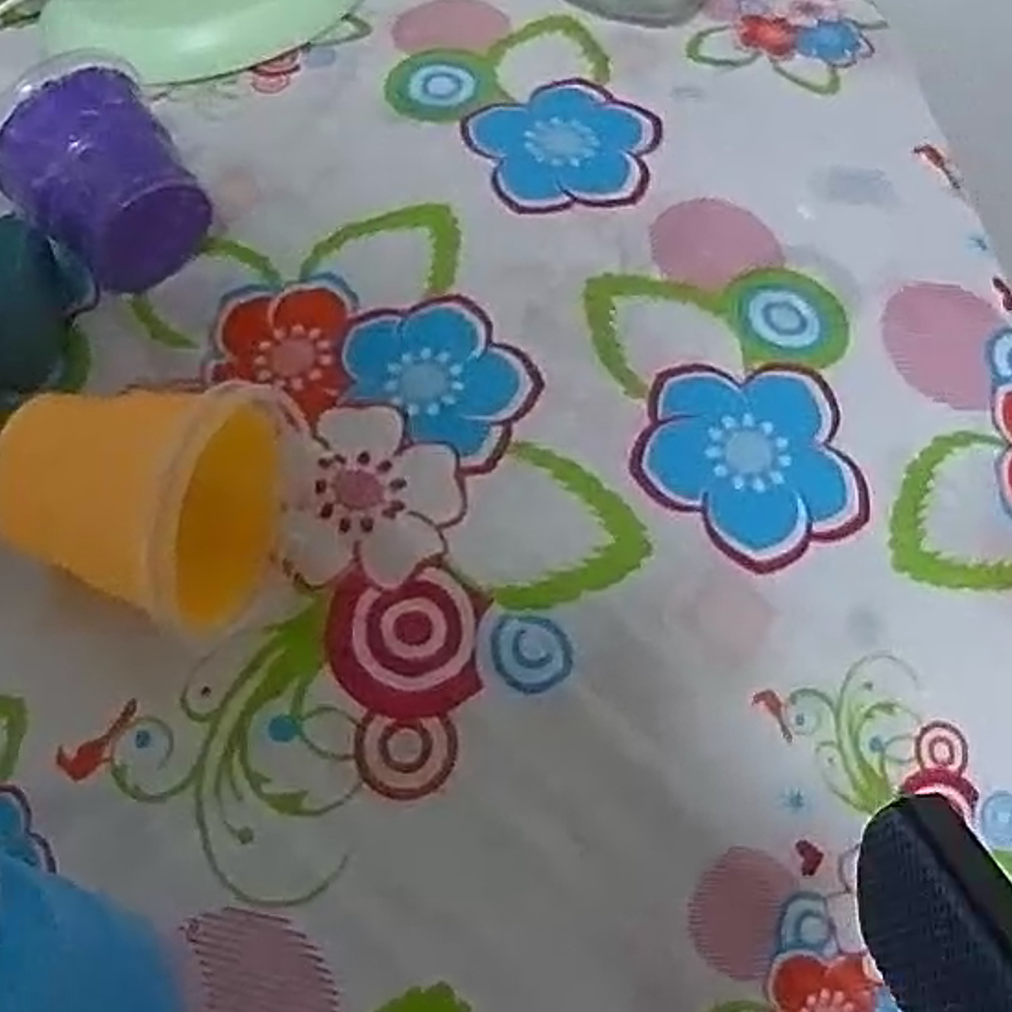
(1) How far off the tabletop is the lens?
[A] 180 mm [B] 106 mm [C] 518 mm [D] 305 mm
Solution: [D]
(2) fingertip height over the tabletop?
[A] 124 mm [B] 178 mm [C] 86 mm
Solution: [B]
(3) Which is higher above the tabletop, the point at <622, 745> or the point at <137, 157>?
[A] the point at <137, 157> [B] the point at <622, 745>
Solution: [A]
